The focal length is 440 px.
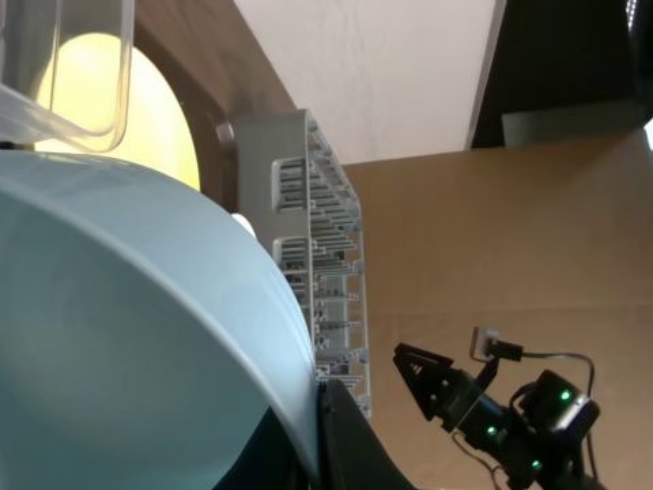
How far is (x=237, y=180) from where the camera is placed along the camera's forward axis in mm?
540

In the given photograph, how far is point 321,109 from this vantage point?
3.040ft

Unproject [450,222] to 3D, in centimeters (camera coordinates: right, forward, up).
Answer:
(31.3, 113.0, 5.7)

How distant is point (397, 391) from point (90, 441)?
3.323ft

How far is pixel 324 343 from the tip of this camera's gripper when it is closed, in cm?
81.7

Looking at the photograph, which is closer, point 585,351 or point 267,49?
point 267,49

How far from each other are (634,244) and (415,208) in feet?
1.647

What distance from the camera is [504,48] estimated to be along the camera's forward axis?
2.712 ft

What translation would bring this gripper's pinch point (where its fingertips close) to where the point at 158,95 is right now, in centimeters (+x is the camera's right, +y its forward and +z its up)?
(-13.6, 26.8, 15.9)

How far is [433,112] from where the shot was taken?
3.205 feet

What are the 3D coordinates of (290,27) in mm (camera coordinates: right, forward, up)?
(-56, 673, 332)

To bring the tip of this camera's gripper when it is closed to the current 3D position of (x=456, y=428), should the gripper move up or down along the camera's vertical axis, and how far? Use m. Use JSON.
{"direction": "down", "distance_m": 0.176}

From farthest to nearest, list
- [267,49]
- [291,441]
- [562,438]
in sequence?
[267,49] → [562,438] → [291,441]

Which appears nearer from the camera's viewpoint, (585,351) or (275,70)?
(275,70)

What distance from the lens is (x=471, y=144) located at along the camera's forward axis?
44.81 inches

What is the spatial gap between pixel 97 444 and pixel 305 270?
37.1cm

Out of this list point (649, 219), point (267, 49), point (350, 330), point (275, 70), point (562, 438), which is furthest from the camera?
point (649, 219)

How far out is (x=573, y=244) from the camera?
106.7cm

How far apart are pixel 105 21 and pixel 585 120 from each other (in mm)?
1203

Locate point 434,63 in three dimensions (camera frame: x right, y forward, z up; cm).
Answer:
(19.4, 80.4, 32.8)

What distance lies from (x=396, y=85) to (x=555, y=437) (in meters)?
0.646

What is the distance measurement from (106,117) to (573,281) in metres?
1.105

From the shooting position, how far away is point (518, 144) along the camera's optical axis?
113.7 cm

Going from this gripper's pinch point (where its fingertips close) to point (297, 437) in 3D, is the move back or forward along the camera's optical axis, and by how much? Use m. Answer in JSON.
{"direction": "back", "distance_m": 0.027}

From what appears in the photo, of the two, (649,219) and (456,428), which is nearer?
(456,428)

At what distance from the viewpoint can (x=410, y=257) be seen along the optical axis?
1.132 meters

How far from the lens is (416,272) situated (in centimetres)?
111.9
